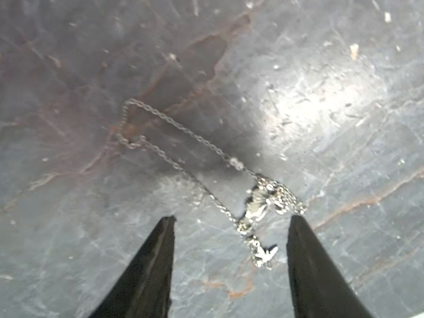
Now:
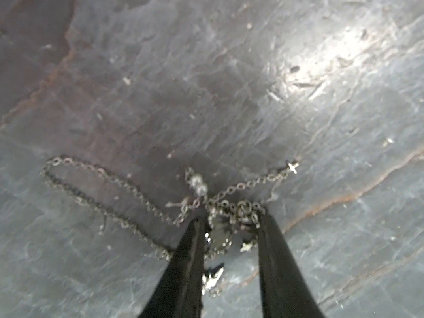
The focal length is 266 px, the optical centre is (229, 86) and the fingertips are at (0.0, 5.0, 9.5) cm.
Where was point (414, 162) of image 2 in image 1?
[417, 179]
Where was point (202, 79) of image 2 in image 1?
[290, 105]
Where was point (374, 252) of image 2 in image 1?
[384, 247]
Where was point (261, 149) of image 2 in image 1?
[319, 157]
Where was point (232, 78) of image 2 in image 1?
[309, 106]
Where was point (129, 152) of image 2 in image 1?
[233, 148]
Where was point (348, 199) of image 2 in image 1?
[371, 202]
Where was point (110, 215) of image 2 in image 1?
[207, 194]
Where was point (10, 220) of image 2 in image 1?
[135, 190]
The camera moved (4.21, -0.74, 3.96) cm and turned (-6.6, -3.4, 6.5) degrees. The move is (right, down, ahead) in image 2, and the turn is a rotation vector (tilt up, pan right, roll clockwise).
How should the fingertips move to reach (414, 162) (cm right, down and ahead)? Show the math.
Same point in image 1: (417, 179)
Lens distortion: small, but non-square pixels can throw off triangulation
Depth by eye ≈ 9.2 cm
Right of the camera = (x - centre x) · depth / focal length = (414 - 229) · 9.2 / 266 = 6.4 cm
Down from the camera = (y - centre y) · depth / focal length = (162 - 86) · 9.2 / 266 = 2.6 cm
From the fingertips = (right, down, depth) - fingertips = (6.4, 2.6, 9.2) - (0.0, 5.0, 9.5) = (6.4, -2.4, -0.3) cm
Is that point where the fingertips would close? no
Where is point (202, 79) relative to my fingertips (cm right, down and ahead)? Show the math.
Same point in image 1: (290, 105)
Lens distortion: small
With the camera's turn undone = (290, 105) rotated by (6.6, 3.4, -6.5) degrees = (307, 66)
Parallax in x = 307 - 202 = 105 px
Pixels from centre = 307 - 229 = 78 px
Depth = (focal length · move right - pixels from centre · move ahead) / parallax = (266 · 4.21 - 78 · 3.96) / 105 = (1119.86 - 308.88) / 105 = 810.98 / 105 = 7.7 cm
Right of the camera = (x - centre x) · depth / focal length = (202 - 229) · 7.7 / 266 = -0.8 cm
Down from the camera = (y - centre y) · depth / focal length = (79 - 86) · 7.7 / 266 = -0.2 cm
From the fingertips = (right, down, depth) - fingertips = (-0.8, -0.2, 7.7) - (0.0, 5.0, 9.5) = (-0.8, -5.2, -1.8) cm
Is that point where the fingertips would close? no
